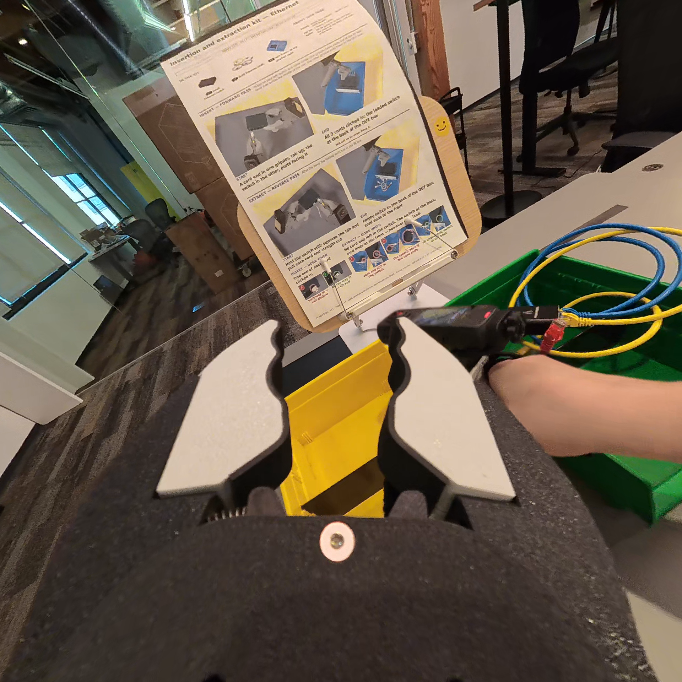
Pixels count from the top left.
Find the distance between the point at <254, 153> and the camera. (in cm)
39
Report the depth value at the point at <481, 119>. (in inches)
153
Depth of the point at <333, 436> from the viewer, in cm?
46
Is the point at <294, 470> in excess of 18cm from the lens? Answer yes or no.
Yes.
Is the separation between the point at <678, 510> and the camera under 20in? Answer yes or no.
Yes.
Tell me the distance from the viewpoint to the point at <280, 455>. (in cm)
7
